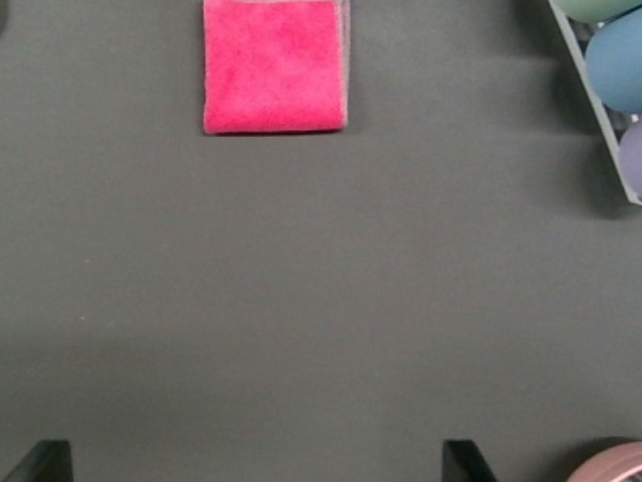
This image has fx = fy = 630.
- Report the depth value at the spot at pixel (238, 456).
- 58.5cm
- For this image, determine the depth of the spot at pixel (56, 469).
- 13.8cm
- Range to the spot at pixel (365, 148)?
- 55.4cm
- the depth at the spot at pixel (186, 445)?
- 58.1cm
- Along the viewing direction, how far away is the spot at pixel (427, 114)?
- 55.2cm
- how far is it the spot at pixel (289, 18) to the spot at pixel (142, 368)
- 33.4cm
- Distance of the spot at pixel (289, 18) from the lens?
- 51.8cm
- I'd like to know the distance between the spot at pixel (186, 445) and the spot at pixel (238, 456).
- 5.0cm
